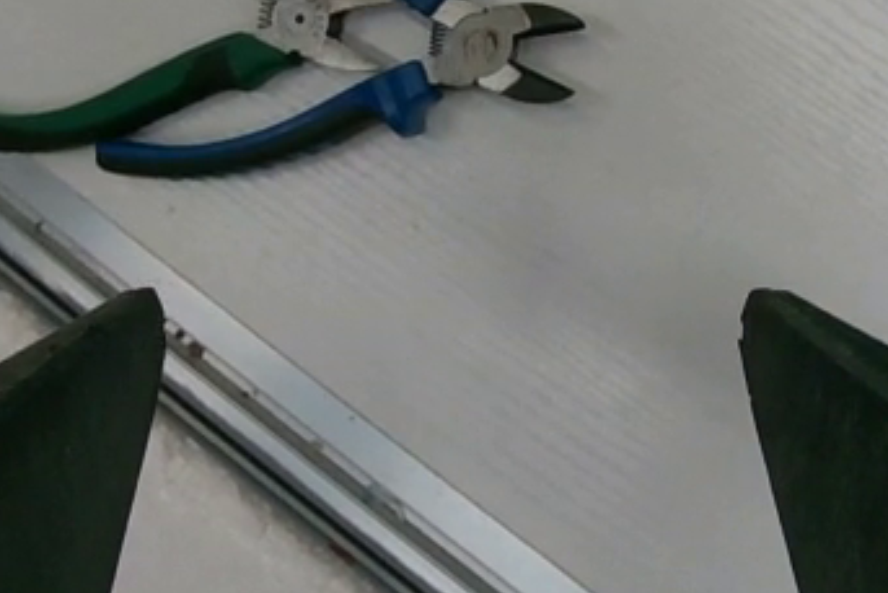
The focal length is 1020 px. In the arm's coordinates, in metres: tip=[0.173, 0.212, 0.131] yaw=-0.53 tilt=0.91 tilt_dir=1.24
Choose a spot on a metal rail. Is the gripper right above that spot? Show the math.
Metal rail: at (319, 449)
Where the gripper would land: (578, 262)
Gap right in the image ~ -0.080 m
Gap up in the image ~ -0.057 m
Image right, in the arm's axes = (cos(yaw), sin(yaw)) = (cos(-0.53), sin(-0.53)) = (0.863, -0.506)
Image up, in the arm's axes = (-sin(yaw), cos(yaw)) = (0.506, 0.863)
Move = gap right * image right + gap up * image up = -0.080 * (0.863, -0.506) + (-0.057) * (0.506, 0.863) = (-0.098, -0.009) m
Goal = tip + move = (0.173, 0.212) + (-0.098, -0.009) = (0.075, 0.203) m
Length of the move = sqrt((-0.098)**2 + (-0.009)**2) = 0.098 m
Lined up (within 0.02 m)? 0.098 >= 0.02, so no
